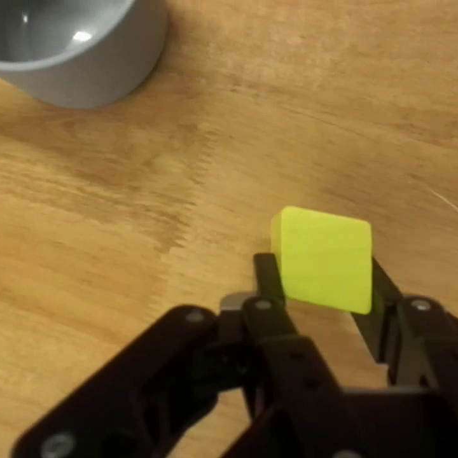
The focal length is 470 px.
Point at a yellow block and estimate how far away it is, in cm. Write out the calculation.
Position in the image: (326, 260)
Opposite edges: (313, 304), (331, 213)
Size in the image = sqrt((331 - 313)^2 + (304 - 213)^2) = 93 px
True size ≈ 2.9 cm
Depth = focal length * true size / size in the image = 470 * 2.9 / 93 = 14.7 cm
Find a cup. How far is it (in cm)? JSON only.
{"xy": [93, 79], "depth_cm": 17.3}
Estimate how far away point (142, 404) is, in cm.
9.2
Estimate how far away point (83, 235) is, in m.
0.205
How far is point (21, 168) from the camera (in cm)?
20.9
